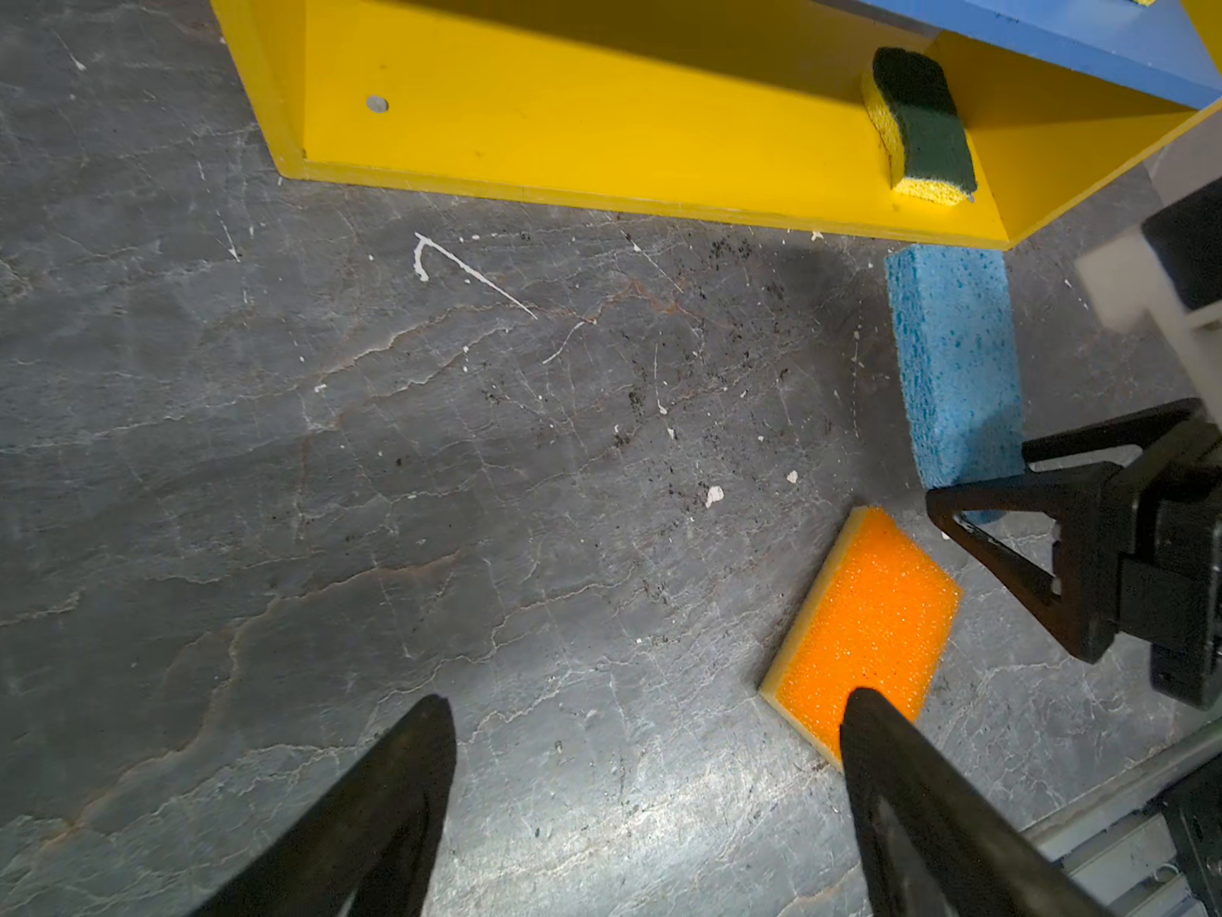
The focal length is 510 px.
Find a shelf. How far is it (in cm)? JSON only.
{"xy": [634, 119], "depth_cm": 31.3}
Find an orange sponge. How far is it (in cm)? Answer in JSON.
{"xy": [867, 627], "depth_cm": 25.8}
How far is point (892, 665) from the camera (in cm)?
25.7
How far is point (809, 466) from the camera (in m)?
0.300
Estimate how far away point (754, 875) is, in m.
0.226
